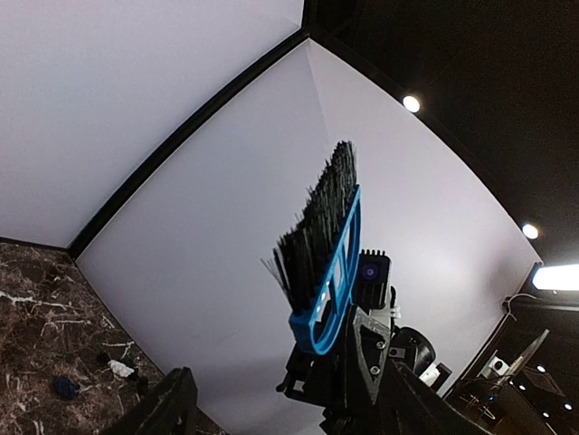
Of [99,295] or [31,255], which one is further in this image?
[99,295]

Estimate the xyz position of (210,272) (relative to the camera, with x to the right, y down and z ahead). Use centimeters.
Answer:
(-17.5, 13.2, 74.5)

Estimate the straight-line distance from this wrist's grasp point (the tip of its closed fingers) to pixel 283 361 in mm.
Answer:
672

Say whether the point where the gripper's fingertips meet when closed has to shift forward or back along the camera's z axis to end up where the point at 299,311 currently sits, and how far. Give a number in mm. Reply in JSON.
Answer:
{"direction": "forward", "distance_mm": 19}

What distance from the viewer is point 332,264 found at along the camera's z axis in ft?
0.419

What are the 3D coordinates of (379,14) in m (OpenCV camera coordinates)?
(0.897, -1.859, 2.325)

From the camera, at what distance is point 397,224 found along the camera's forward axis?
2.478 feet

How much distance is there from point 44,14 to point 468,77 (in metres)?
2.731

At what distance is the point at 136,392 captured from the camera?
1.596 feet

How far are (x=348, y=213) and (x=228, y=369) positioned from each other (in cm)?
67.7

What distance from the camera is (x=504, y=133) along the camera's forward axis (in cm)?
208.1

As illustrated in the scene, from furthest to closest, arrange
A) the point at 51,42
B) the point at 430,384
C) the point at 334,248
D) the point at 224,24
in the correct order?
1. the point at 224,24
2. the point at 430,384
3. the point at 51,42
4. the point at 334,248

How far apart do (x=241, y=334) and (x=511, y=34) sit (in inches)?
94.03

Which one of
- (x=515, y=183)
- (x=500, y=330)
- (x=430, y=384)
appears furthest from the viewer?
(x=515, y=183)

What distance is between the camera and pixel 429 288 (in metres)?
0.722

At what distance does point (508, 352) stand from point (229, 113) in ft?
3.367

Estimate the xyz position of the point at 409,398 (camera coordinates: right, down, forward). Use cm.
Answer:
(3.4, 4.8, 6.9)

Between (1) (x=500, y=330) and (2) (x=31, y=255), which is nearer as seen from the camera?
(2) (x=31, y=255)

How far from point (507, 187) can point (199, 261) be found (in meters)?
2.834

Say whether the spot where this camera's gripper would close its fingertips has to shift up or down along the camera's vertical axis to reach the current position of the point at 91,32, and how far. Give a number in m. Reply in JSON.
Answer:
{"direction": "up", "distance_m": 0.354}

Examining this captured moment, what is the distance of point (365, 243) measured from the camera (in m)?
0.749

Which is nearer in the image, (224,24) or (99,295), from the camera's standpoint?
(224,24)

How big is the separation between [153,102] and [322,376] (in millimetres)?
662

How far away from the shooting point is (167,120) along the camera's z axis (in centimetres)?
73.2

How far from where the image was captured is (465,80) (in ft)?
6.914

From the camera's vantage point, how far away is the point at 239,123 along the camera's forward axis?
82.0cm

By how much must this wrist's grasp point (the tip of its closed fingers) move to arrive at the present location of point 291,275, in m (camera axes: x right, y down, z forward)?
(0.001, -0.035, 0.014)
